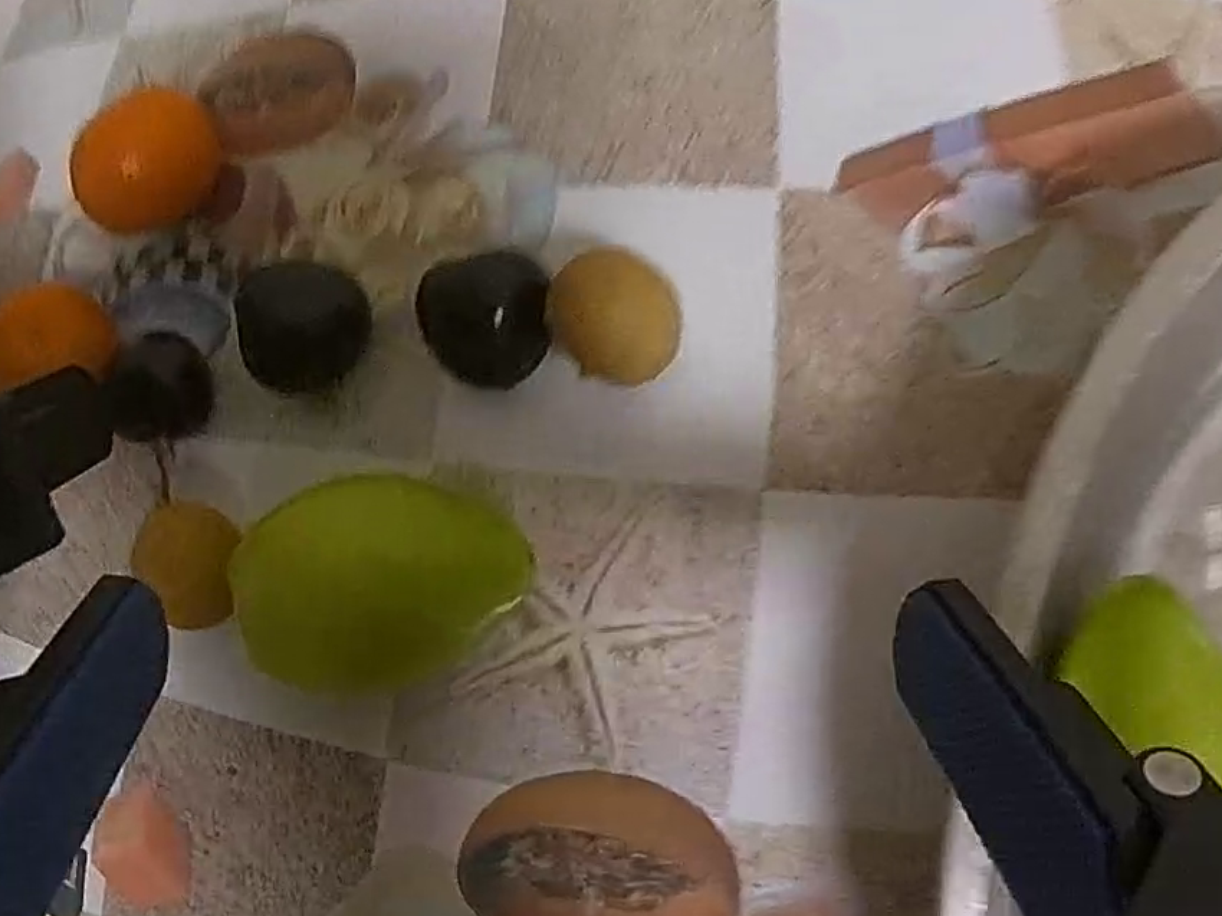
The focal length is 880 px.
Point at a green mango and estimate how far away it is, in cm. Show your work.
Position in the image: (364, 583)
Endpoints: (361, 475), (406, 683)
Size in pixels = √((406 − 361)² + (683 − 475)²) = 213 px
Real size ≈ 3.7 cm
Distance = focal length × real size / size in pixels = 880 × 3.7 / 213 = 15.3 cm
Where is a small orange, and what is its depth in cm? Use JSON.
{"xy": [148, 161], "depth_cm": 19.4}
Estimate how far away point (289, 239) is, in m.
0.207
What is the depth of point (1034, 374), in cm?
14.8
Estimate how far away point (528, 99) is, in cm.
19.9
